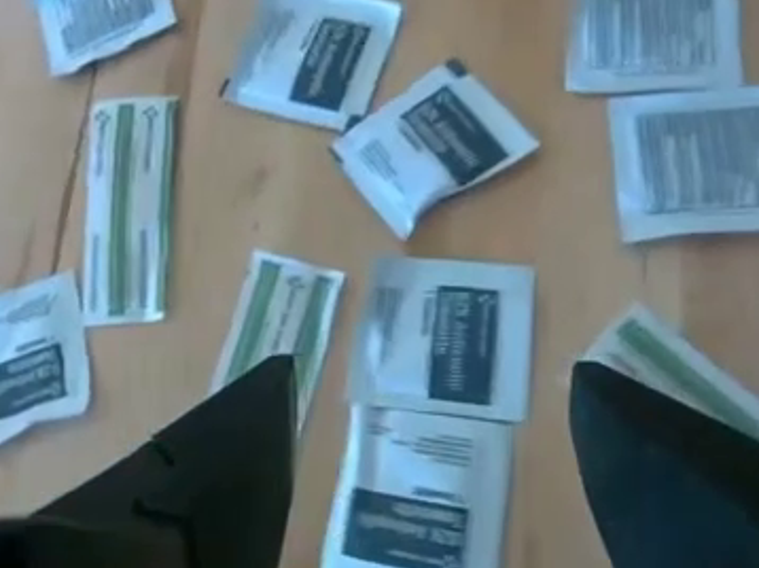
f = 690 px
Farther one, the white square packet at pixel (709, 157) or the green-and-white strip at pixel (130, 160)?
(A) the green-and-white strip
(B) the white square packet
(A)
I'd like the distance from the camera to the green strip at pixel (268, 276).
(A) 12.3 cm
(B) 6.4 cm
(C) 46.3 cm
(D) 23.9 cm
(D)
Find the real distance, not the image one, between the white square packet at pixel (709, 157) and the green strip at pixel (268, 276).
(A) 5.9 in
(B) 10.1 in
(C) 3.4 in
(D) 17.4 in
(A)
